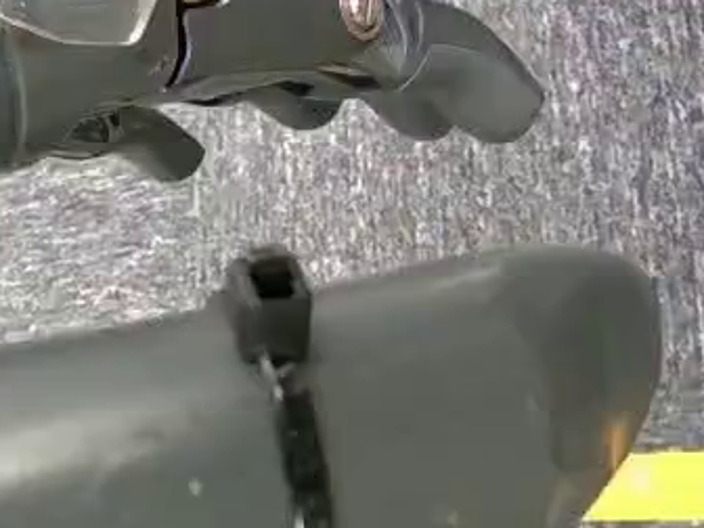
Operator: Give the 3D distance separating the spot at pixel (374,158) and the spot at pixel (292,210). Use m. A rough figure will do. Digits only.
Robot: 0.08
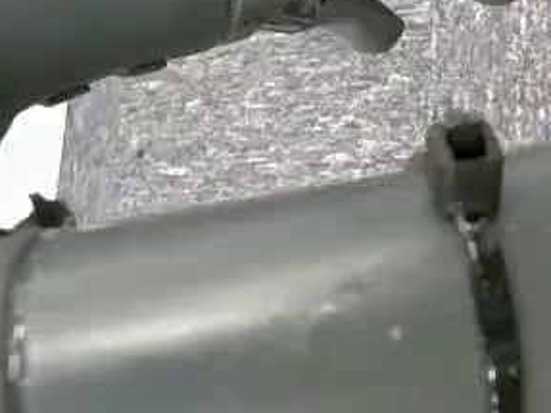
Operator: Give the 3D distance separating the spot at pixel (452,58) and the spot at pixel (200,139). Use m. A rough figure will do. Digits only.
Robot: 0.33
